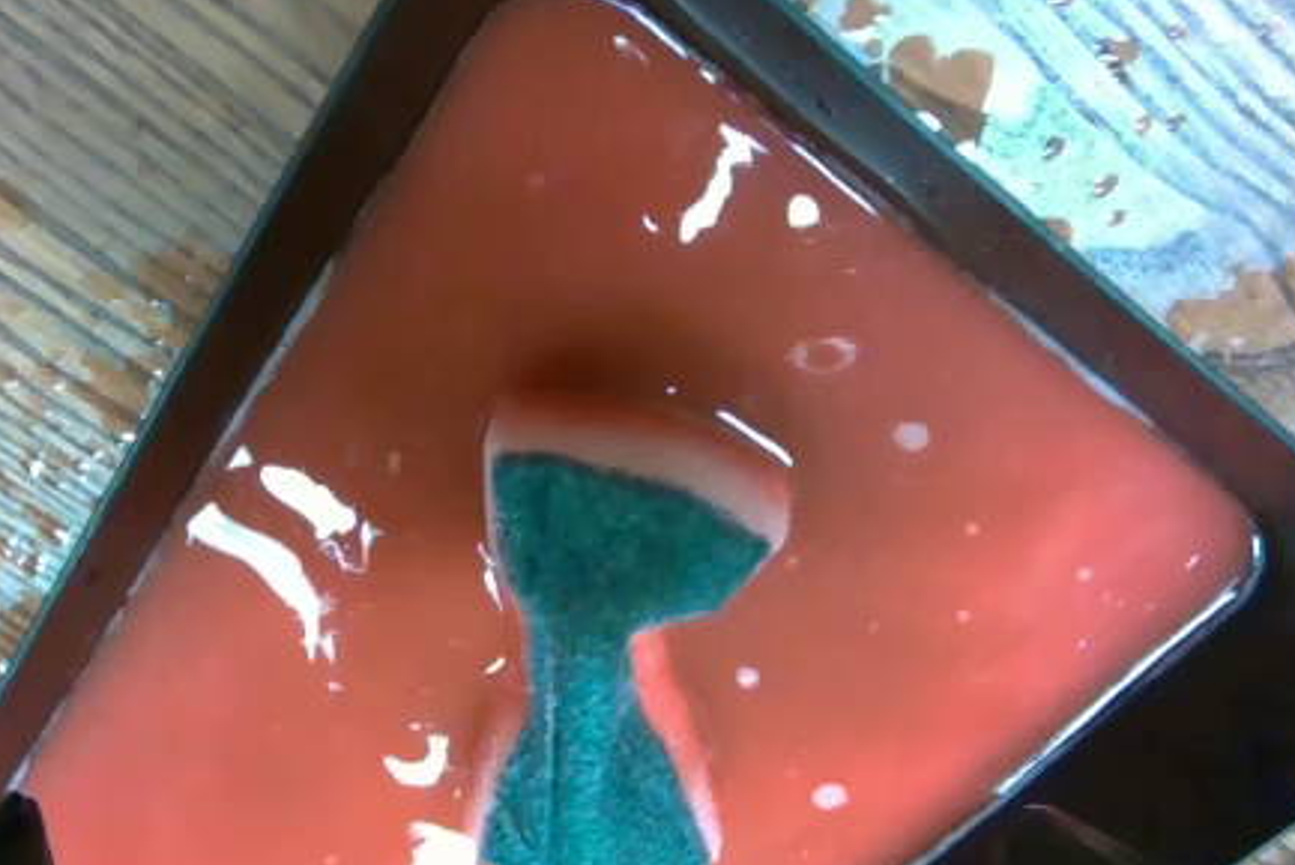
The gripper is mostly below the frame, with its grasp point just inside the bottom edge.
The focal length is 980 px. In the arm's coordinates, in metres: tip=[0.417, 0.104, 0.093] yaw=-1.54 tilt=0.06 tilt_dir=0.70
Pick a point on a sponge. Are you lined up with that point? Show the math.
Sponge: pixel (635, 501)
Where the gripper would land: (535, 548)
Offset right in the image ≈ 0.015 m
Offset up in the image ≈ 0.009 m
Image right, in the arm's axes = (cos(yaw), sin(yaw)) = (cos(-1.54), sin(-1.54)) = (0.031, -1.000)
Image up, in the arm's axes = (-sin(yaw), cos(yaw)) = (1.000, 0.031)
Move = offset right · image right + offset up · image up = 0.015 · (0.031, -1.000) + 0.009 · (1.000, 0.031) = (0.009, -0.015) m
Target = tip + move = (0.417, 0.104) + (0.009, -0.015) = (0.426, 0.089) m
Length of the move = √(0.009² + (-0.015)²) = 0.017 m
Lined up (within 0.02 m)? 0.017 < 0.02, so yes
